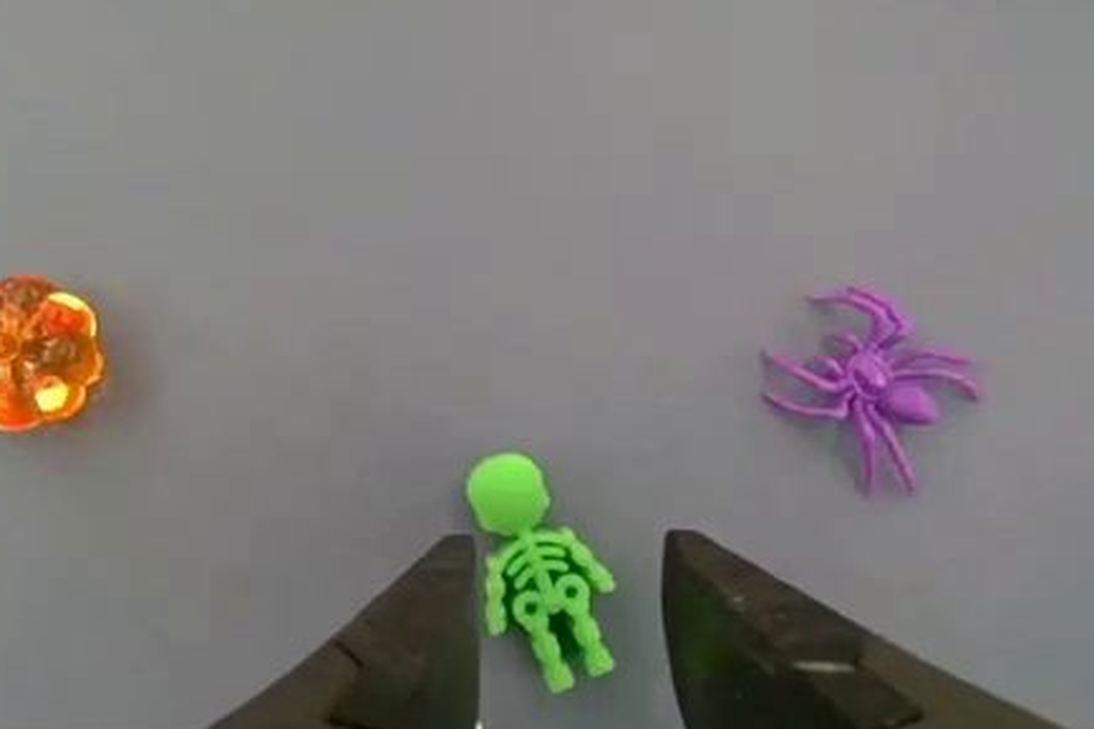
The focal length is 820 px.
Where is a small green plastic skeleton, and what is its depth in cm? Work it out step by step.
Pixel: (550, 576)
Opposite edges: (528, 458), (563, 690)
Size in pixels = √((563 − 528)² + (690 − 458)²) = 235 px
Physical size ≈ 3.4 cm
Distance from the camera = focal length × physical size ÷ size in pixels = 820 × 3.4 ÷ 235 = 11.9 cm
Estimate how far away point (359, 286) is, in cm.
13.1
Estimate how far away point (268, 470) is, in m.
0.13
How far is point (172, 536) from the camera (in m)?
0.13
